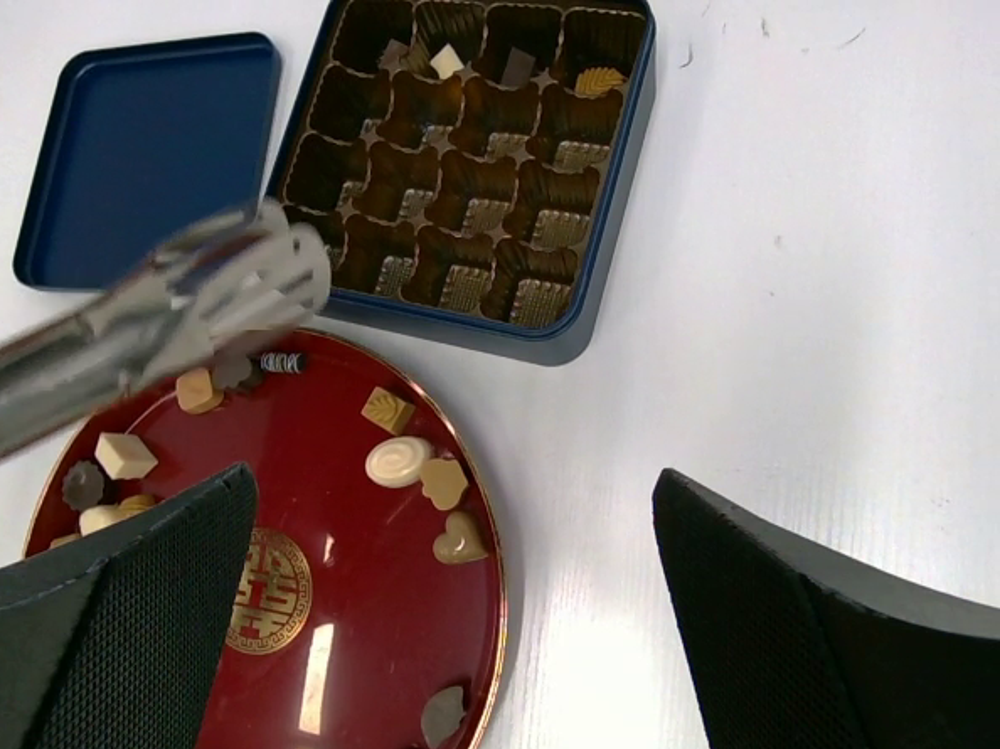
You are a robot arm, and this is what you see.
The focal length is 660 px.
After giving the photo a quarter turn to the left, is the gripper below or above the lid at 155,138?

above

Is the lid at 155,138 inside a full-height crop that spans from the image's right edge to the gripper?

no

